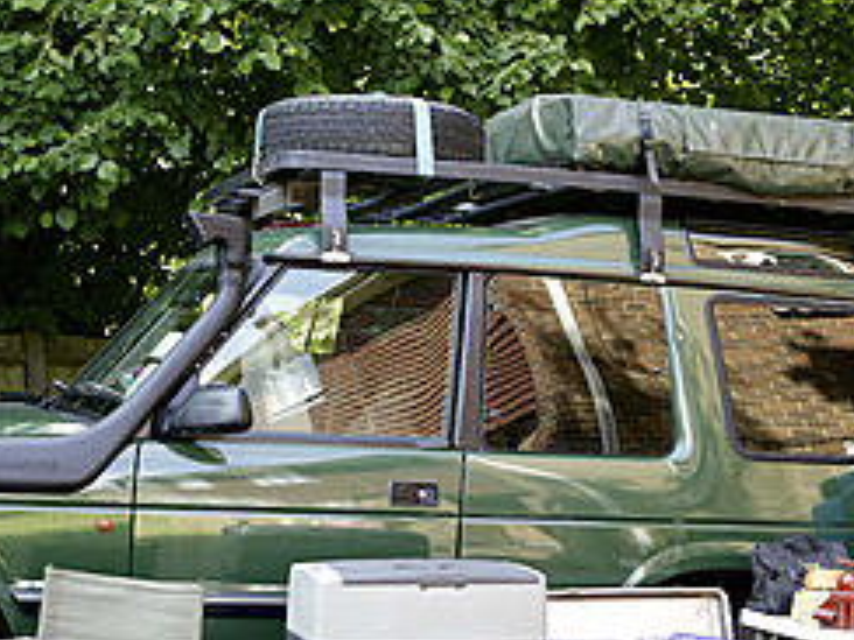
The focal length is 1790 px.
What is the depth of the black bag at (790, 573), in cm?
661.3
